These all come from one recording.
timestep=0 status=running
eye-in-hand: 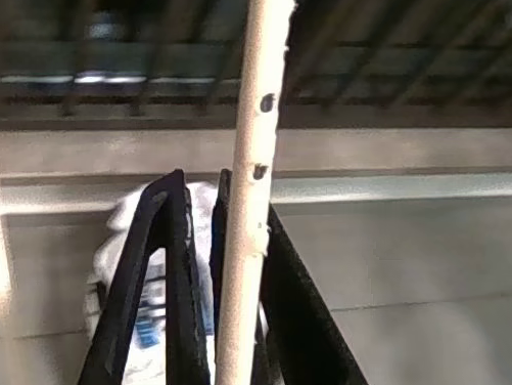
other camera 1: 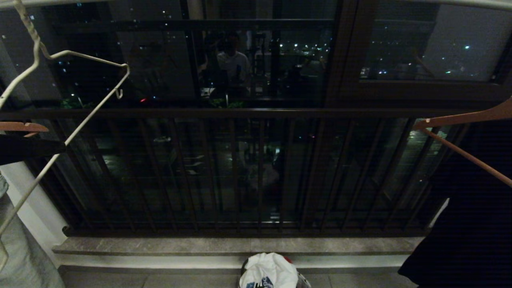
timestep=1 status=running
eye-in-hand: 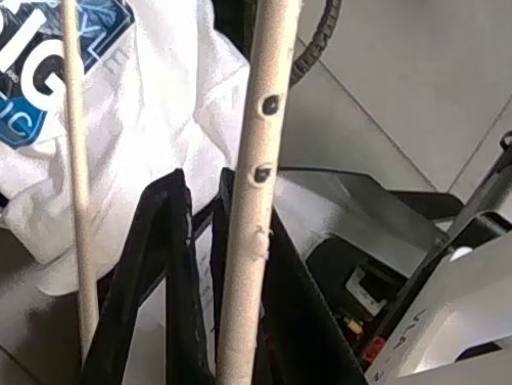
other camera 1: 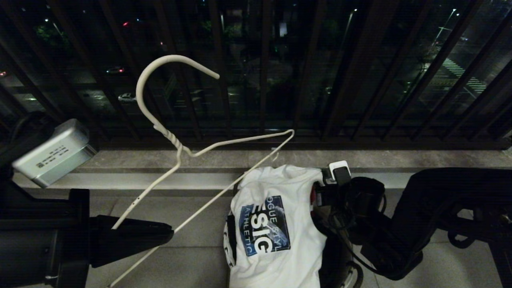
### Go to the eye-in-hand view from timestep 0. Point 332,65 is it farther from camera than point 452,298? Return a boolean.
False

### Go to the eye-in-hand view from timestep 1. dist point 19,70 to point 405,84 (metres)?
0.79 meters.

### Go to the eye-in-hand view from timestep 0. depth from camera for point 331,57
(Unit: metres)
1.20 meters.

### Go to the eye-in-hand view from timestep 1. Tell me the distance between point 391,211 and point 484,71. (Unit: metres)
0.55 meters.

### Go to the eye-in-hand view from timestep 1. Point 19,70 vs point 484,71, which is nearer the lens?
Point 19,70.

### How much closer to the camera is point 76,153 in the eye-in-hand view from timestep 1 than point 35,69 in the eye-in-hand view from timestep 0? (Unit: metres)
0.63 meters.

